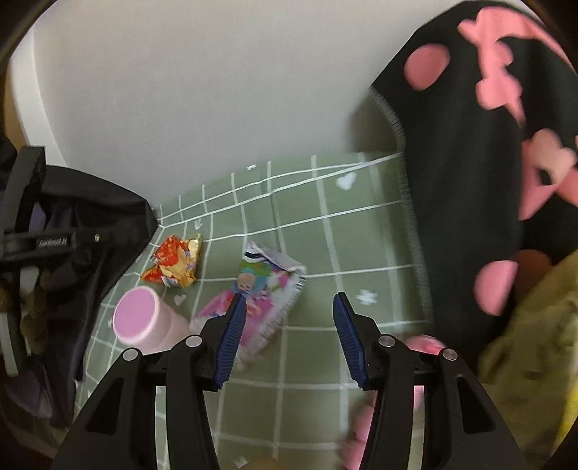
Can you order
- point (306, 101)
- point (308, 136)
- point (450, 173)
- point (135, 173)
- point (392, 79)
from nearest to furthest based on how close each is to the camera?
1. point (450, 173)
2. point (392, 79)
3. point (306, 101)
4. point (308, 136)
5. point (135, 173)

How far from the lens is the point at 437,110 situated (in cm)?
10.8

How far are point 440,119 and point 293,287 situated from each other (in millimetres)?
178

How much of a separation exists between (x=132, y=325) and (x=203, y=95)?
0.228 metres

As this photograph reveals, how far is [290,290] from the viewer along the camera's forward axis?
0.625 feet

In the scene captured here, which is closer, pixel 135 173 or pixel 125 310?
pixel 125 310

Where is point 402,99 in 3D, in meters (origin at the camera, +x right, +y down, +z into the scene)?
(0.091, -0.115, 0.135)

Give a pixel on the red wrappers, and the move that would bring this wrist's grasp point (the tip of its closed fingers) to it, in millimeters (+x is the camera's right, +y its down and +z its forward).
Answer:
(175, 262), offset (-122, -16, 87)

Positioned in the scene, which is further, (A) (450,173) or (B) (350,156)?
(B) (350,156)

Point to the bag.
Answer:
(535,344)

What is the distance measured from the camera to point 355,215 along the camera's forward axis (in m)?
0.177

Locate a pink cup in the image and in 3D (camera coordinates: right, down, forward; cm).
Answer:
[145, 320], at (-10.0, 5.3, 12.5)

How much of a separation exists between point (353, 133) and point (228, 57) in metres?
0.155

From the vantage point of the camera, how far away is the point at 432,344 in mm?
120

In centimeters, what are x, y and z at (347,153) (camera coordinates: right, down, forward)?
(5.9, -9.1, 20.9)

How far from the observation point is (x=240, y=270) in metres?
0.215

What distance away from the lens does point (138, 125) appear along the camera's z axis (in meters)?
0.210

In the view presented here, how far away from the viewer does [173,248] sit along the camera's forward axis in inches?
8.73

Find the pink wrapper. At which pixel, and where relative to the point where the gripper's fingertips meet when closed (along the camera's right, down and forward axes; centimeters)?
[267, 293], offset (-2.0, 0.7, 6.2)

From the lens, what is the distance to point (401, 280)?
0.162m

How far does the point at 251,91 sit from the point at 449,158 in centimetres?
19.0
